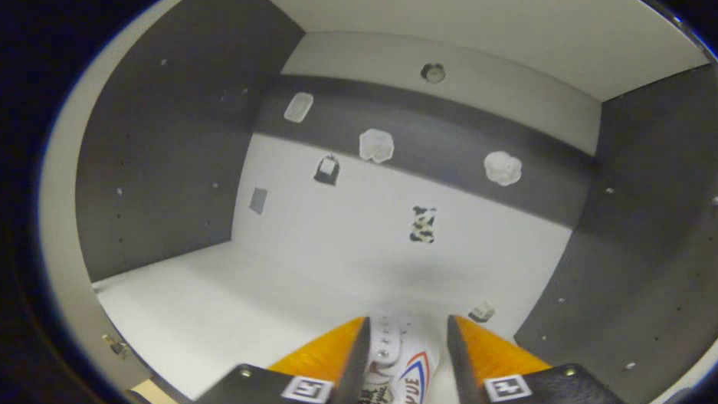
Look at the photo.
Query: From where this photo was taken, how far away is the point at 585,280, in centimeters? Leave out the unit.
Result: 16.3
Query: From where this photo was taken, how far away is the point at 561,188, in centimeters? Leave out the unit.
Result: 22.7
Query: From where this photo was taken, how far away is the point at 273,188, in centimeters? Leave out the unit.
Result: 34.9
Query: From where this photo was taken, how far away is the point at 397,136, in centimeters? Leave out the unit.
Result: 28.7
Query: From where this photo was taken, how far away is the point at 532,234, in centimeters? Leave out the unit.
Result: 24.3
Query: From where this photo was taken, how far away is the point at 212,125, in centimeters? Leave out the unit.
Result: 26.4
Query: What depth would a depth sensor at the camera report for the point at 513,96, in centimeters? Leave out the unit.
Result: 23.9
Query: Checking: how far is the point at 532,234 from the point at 212,125, in centimeters? Leave out the unit.
Result: 43.7
